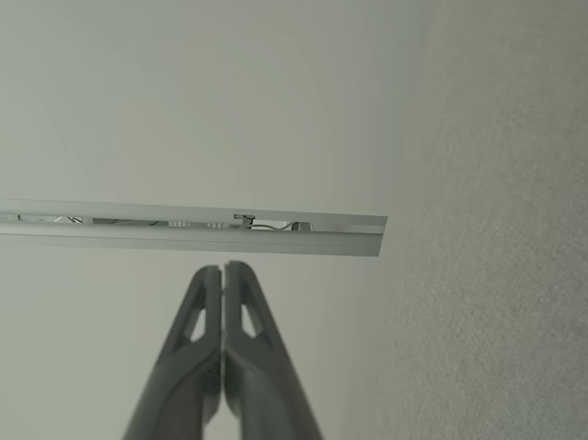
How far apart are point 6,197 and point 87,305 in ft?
0.712

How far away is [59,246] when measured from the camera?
706 millimetres

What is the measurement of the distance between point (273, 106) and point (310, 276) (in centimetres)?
28.8

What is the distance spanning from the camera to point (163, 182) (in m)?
0.701

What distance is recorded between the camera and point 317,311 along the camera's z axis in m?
0.835

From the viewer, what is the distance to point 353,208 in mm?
769

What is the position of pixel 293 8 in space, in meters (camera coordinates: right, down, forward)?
(-0.003, -0.283, 0.651)

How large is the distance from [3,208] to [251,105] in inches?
15.71

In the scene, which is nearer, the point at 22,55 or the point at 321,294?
the point at 22,55

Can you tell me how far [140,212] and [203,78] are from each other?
0.730ft

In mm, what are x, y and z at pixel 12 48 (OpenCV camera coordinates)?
(-370, -229, 590)

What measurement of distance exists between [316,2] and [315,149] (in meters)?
0.198

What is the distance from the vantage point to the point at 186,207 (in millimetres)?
723

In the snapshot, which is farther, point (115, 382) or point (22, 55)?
point (115, 382)

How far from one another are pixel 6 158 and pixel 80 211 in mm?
130

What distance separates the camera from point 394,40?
2.242ft

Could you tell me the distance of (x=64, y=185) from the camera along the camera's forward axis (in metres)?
0.672

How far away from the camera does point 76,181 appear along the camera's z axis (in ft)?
2.211

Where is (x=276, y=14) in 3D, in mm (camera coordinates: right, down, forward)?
(-25, -275, 651)

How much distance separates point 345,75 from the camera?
2.272 ft
